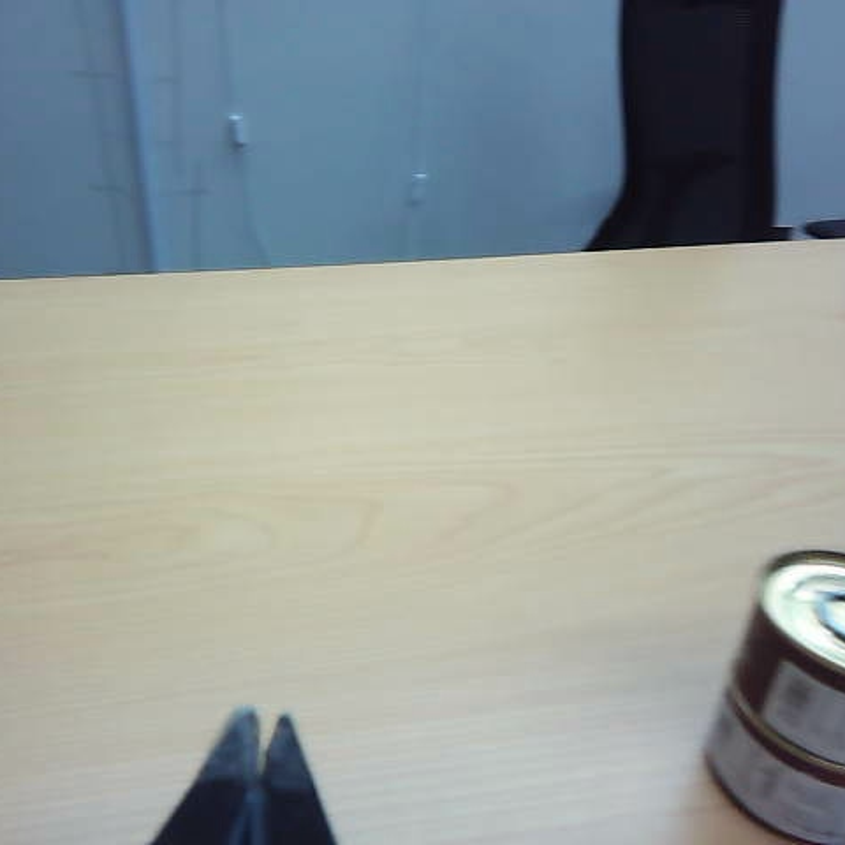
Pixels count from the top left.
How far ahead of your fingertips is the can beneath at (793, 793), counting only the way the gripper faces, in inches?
The can beneath at (793, 793) is 3.6 in ahead.
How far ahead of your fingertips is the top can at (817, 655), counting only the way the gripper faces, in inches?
The top can at (817, 655) is 4.0 in ahead.
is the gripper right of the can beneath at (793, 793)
no
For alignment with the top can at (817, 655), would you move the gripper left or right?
My answer: right.
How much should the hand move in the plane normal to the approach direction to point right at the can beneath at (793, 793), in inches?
You'd move 5.6 in to the right and 5.2 in down.
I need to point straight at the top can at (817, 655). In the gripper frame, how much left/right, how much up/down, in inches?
To center the top can at (817, 655) on the tool axis, the gripper moves 5.6 in to the right and 3.4 in down.
